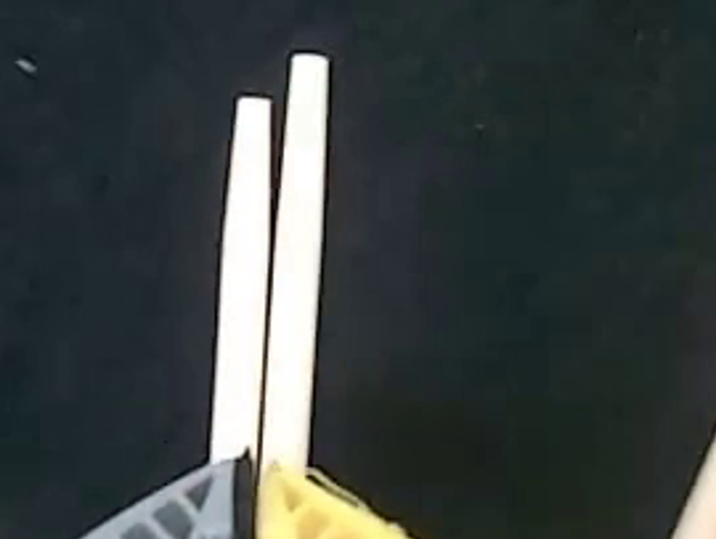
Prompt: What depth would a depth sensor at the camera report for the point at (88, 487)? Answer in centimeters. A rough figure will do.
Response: 15 centimetres.

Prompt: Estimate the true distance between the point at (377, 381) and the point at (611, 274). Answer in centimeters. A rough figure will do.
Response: 3 centimetres.

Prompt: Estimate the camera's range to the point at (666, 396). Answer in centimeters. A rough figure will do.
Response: 15 centimetres.

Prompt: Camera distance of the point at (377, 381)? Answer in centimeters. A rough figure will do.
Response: 15 centimetres.

